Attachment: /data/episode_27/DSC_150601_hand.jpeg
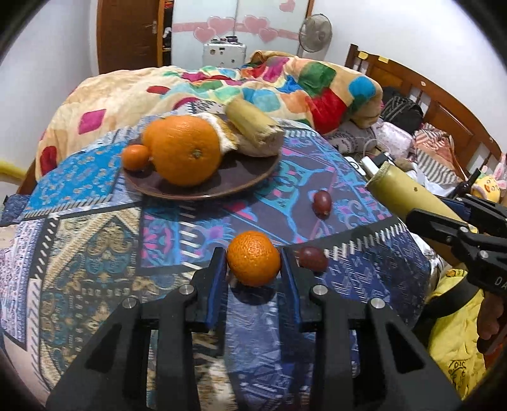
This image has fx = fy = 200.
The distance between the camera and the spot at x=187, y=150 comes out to 14.8 centimetres.
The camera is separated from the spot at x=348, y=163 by 26.2 centimetres.
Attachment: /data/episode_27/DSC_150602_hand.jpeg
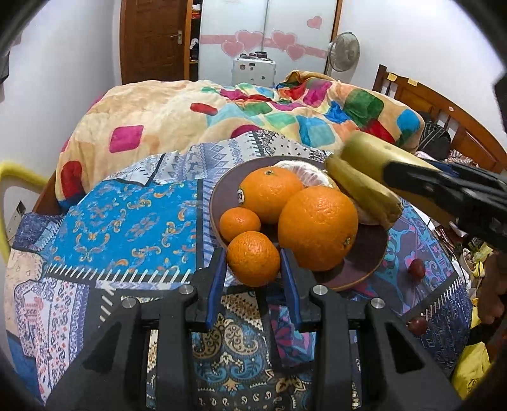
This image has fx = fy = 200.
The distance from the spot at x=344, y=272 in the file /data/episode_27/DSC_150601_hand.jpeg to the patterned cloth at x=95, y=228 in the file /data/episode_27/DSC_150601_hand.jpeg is 23.8 centimetres.
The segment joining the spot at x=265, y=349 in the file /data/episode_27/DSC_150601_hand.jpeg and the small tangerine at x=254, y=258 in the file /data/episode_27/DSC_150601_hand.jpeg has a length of 6.4 centimetres.
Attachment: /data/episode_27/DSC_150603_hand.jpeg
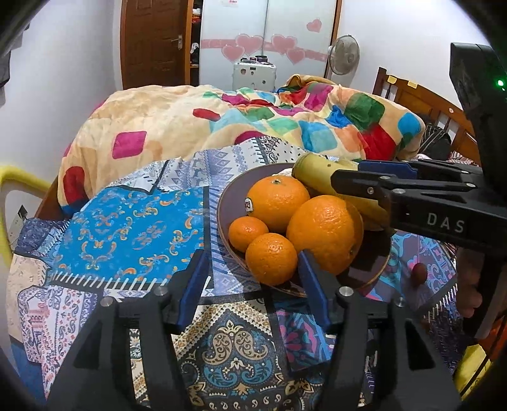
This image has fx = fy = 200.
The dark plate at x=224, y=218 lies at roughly 18.7 centimetres from the camera.
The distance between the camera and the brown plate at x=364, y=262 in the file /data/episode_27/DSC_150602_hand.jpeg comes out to 15.1 centimetres.
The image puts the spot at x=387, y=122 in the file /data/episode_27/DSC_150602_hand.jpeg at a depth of 47.7 centimetres.
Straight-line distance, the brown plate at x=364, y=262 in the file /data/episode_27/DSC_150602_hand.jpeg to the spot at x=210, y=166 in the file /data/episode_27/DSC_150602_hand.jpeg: 31.2 centimetres.
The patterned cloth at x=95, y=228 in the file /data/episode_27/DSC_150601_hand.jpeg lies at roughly 14.6 centimetres from the camera.
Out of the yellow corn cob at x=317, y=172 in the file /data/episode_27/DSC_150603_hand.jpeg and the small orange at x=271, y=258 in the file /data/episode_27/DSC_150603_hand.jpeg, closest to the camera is the small orange.
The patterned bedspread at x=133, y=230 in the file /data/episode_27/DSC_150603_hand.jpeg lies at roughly 18.4 centimetres from the camera.
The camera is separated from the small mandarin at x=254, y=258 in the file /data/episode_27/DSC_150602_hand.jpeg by 10.7 centimetres.
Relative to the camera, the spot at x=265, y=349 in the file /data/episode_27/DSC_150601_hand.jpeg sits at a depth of 9.9 centimetres.
